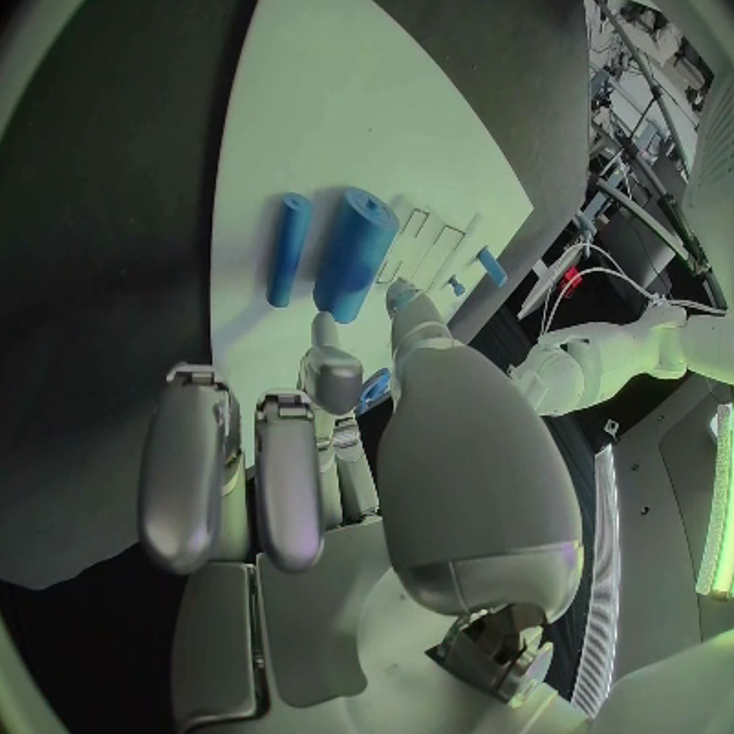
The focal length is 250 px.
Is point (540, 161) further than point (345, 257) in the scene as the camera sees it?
Yes

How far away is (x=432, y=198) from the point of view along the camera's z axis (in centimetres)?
16.4

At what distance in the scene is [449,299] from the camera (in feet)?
1.085

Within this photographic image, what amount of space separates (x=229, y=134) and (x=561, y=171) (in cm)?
41.4

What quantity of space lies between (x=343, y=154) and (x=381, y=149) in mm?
23

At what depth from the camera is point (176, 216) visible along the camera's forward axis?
8.0 centimetres

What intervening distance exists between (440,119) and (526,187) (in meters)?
0.200

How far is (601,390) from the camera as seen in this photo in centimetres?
29.0

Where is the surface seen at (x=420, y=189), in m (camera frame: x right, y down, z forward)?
(0.035, -0.098, 0.151)

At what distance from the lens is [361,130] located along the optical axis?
0.326 feet

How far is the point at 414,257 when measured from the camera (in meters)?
0.182

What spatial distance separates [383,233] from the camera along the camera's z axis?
0.116 meters

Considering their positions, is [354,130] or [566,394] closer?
[354,130]

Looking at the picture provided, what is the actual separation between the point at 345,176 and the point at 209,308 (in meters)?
0.093

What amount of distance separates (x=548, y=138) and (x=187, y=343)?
0.360m

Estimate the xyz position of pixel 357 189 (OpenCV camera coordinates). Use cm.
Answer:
(-0.6, -7.7, 12.1)

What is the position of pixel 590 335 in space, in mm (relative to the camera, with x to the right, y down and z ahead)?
(361, -44, 298)

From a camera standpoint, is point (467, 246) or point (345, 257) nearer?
point (345, 257)

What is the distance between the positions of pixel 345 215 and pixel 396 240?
0.056 meters

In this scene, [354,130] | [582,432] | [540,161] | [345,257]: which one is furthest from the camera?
[582,432]

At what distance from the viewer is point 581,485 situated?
5.605ft

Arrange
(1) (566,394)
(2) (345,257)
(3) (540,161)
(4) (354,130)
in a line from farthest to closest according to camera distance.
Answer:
(1) (566,394), (3) (540,161), (2) (345,257), (4) (354,130)

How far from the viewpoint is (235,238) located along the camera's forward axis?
103 mm
